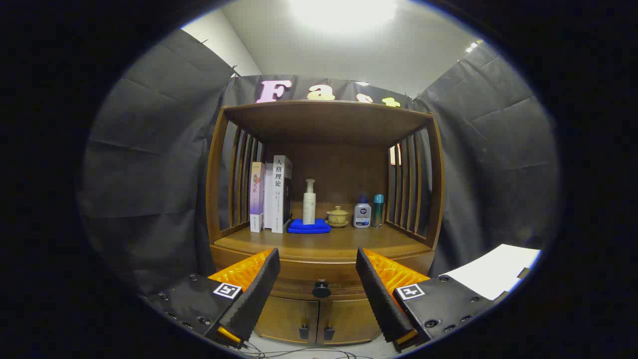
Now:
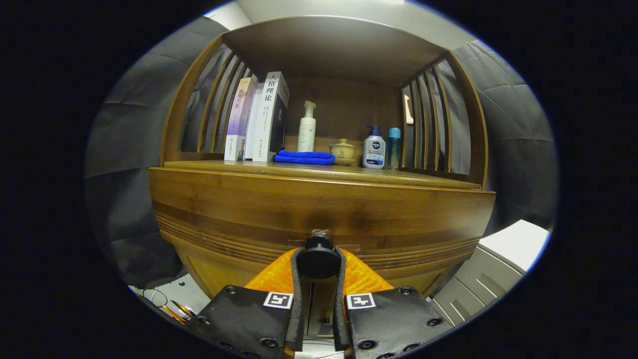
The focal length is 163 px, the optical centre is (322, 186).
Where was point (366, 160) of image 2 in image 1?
[355, 223]
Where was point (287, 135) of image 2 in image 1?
[294, 201]
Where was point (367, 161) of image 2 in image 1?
[356, 223]
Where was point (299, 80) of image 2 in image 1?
[300, 145]
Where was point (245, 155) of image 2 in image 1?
[265, 226]
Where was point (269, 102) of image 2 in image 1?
[279, 187]
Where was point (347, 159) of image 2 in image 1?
[340, 224]
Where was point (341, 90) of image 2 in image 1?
[335, 157]
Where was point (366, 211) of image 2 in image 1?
[346, 275]
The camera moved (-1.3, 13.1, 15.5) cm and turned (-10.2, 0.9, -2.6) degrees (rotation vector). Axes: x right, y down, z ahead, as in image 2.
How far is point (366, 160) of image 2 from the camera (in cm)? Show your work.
Match in image 1: (355, 223)
Lens distortion: too large to triangulate
Depth by eye ~ 43.4 cm
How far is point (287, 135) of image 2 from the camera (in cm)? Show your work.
Match in image 1: (294, 201)
Lens distortion: too large to triangulate
Depth by eye ~ 49.5 cm
